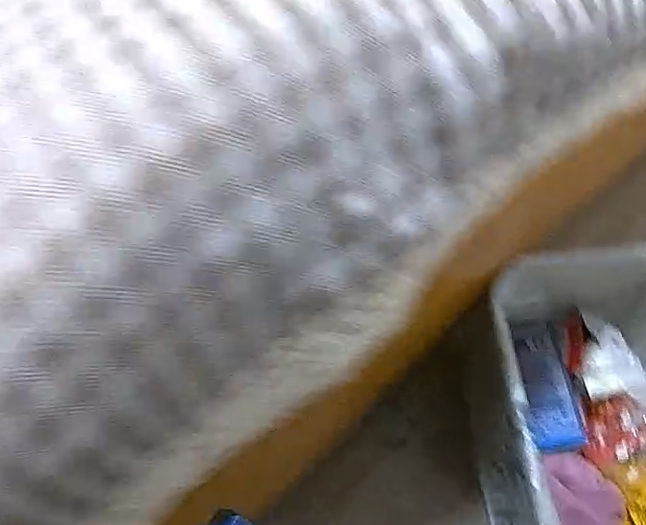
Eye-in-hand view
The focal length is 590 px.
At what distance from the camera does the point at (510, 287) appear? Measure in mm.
435 millimetres

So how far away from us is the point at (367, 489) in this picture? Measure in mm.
524 millimetres

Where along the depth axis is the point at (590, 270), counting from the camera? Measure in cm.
43.1 centimetres

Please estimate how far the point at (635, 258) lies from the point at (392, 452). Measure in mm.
289 millimetres

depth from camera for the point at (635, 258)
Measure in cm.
42.2 centimetres

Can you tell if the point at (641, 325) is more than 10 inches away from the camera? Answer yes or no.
yes

